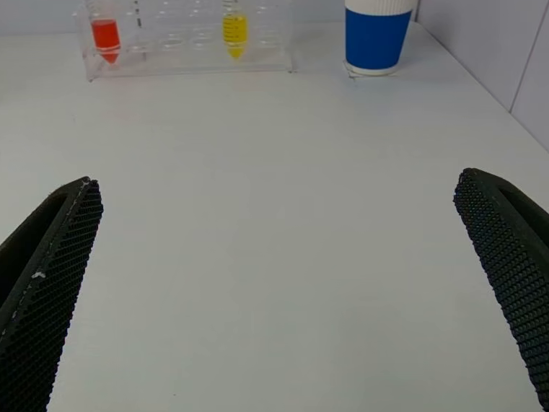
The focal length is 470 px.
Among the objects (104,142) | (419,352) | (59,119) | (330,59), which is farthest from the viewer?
(330,59)

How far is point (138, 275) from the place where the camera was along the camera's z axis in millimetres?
289

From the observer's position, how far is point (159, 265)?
0.296 metres

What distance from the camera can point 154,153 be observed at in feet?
1.319

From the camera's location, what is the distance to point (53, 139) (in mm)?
420

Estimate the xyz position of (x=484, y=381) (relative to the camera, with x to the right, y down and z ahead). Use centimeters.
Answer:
(10.2, 8.6, 23.6)

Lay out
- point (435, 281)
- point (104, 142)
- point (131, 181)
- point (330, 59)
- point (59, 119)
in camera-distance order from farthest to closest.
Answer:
point (330, 59) → point (59, 119) → point (104, 142) → point (131, 181) → point (435, 281)

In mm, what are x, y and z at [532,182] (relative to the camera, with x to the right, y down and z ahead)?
(198, -18, 374)

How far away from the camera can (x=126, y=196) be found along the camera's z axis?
1.157 feet

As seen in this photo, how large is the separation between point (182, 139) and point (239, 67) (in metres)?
0.164

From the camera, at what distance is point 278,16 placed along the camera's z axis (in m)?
0.567

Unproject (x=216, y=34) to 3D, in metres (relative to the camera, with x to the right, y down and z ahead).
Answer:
(-0.067, -0.197, 0.537)

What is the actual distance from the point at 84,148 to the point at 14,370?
367 mm

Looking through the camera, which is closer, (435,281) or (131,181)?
(435,281)

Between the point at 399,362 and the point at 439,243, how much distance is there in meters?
0.101

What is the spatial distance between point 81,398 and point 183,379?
51 millimetres

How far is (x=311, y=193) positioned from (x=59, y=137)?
24.2 centimetres

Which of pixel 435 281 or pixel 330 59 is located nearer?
pixel 435 281

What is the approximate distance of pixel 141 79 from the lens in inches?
20.66

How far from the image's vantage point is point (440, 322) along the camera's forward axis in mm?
265

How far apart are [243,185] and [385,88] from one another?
0.226 metres

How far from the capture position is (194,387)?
0.230 meters

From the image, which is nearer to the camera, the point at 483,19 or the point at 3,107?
the point at 3,107
